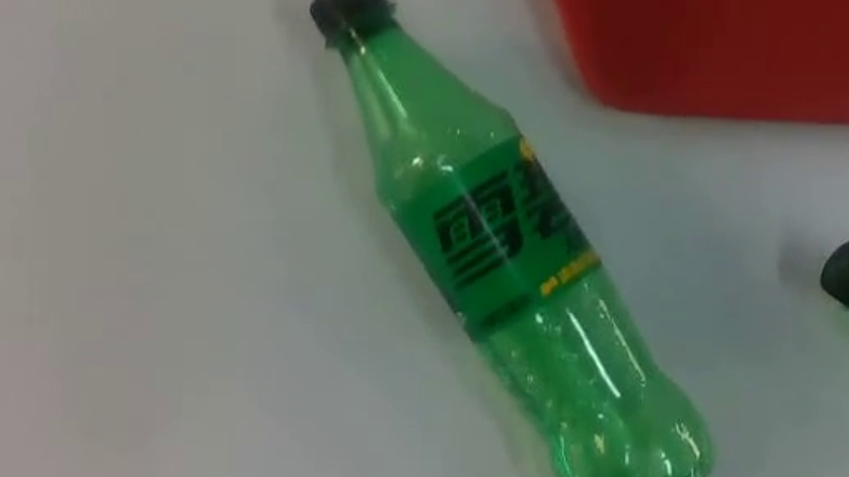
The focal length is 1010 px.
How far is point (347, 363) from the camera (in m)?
0.397
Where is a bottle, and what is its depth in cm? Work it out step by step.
Position in the image: (463, 184)
Edges: (441, 289), (566, 210)
Apparent size = sqrt((566 - 441)^2 + (289 - 210)^2) = 148 px
Physical size: about 5.7 cm
Distance = focal length * physical size / apparent size = 1010 * 5.7 / 148 = 38.9 cm
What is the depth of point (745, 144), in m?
0.503
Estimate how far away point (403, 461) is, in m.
0.398
